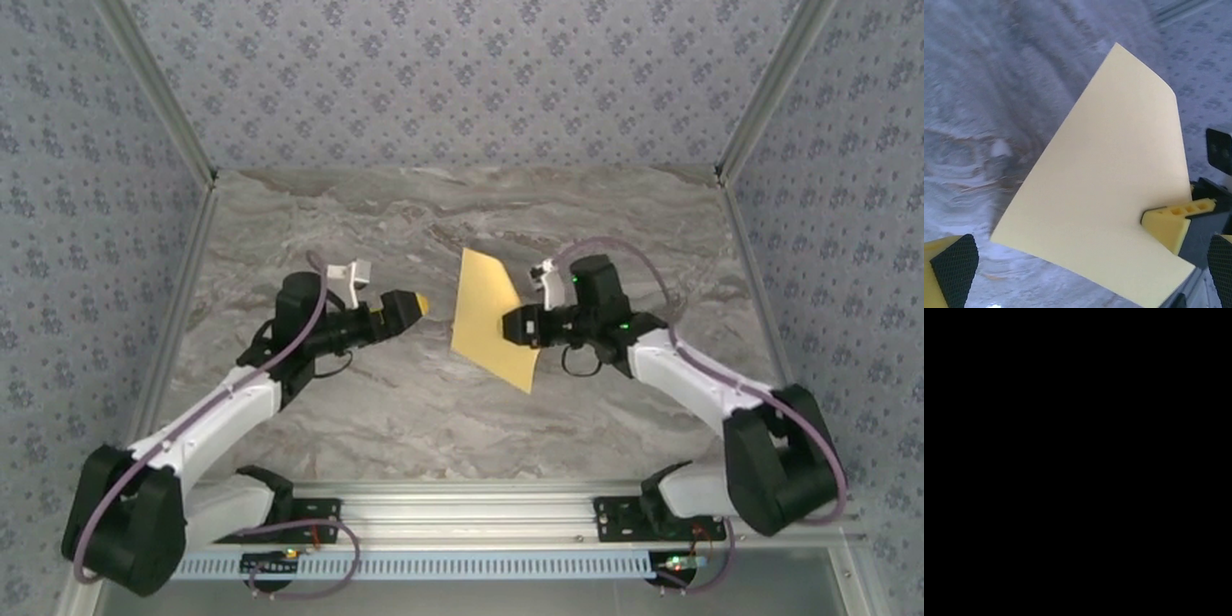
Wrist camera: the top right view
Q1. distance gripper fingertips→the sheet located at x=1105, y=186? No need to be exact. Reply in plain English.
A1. Measured from the fingertips, the sheet located at x=1105, y=186 is 12 centimeters away.

